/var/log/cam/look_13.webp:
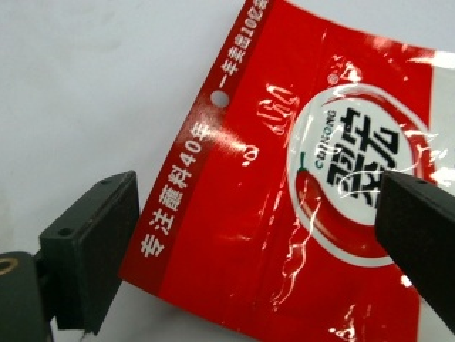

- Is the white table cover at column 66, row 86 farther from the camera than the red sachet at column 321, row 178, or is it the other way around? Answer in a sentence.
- My answer is the white table cover.
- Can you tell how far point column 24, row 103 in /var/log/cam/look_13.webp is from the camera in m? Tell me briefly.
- Somewhere near 0.150 meters.
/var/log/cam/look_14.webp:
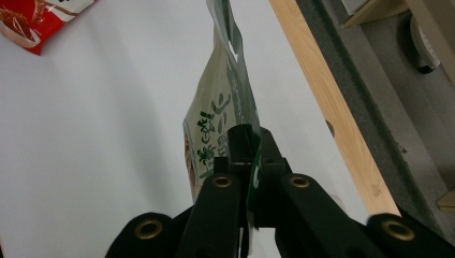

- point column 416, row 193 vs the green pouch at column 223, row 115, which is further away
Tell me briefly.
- Farther: point column 416, row 193
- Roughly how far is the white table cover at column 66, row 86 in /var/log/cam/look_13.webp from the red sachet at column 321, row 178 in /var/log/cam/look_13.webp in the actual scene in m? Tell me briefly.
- Roughly 0.132 meters.
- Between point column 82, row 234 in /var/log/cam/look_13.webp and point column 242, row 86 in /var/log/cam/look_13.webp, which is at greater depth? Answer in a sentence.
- I'd go with point column 242, row 86 in /var/log/cam/look_13.webp.
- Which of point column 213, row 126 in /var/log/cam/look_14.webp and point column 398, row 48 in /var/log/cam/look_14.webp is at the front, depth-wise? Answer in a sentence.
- Point column 213, row 126 in /var/log/cam/look_14.webp sits closer.
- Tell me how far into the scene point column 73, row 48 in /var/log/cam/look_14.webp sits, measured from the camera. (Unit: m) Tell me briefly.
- 0.338 meters.
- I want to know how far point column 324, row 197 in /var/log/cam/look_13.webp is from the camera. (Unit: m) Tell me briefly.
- Roughly 0.122 meters from the viewpoint.
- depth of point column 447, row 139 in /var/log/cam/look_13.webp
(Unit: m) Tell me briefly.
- 0.136 meters, roughly.
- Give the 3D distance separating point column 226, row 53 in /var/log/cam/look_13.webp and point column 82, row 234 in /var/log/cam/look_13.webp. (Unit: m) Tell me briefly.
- Best guess: 0.103 meters.
